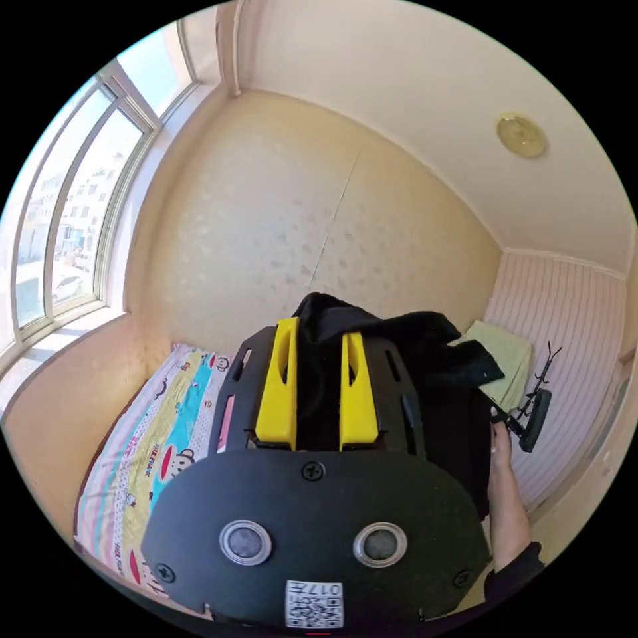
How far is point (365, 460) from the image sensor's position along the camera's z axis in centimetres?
5.0

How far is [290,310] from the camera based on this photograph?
4.792 ft
